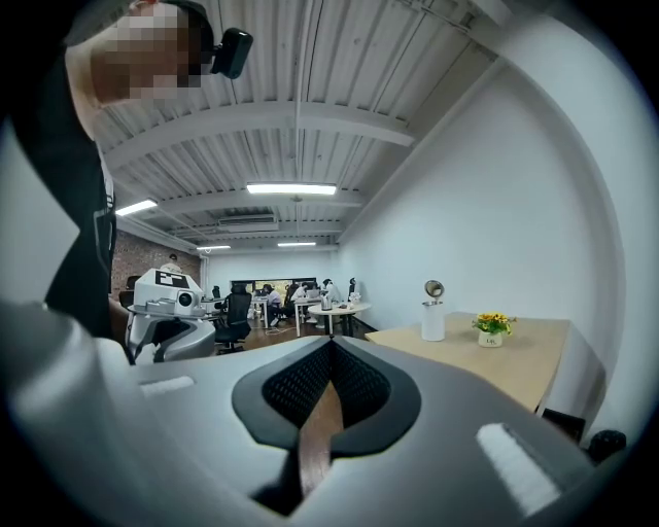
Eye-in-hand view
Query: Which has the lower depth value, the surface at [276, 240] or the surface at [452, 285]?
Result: surface at [452, 285]
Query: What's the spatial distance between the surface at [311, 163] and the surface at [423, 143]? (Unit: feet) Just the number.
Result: 5.3
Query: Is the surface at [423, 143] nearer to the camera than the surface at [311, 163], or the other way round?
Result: surface at [423, 143]
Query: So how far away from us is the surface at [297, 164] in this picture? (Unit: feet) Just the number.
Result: 5.6
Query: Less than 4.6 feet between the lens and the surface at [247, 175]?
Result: no
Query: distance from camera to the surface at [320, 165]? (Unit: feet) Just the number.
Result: 7.4
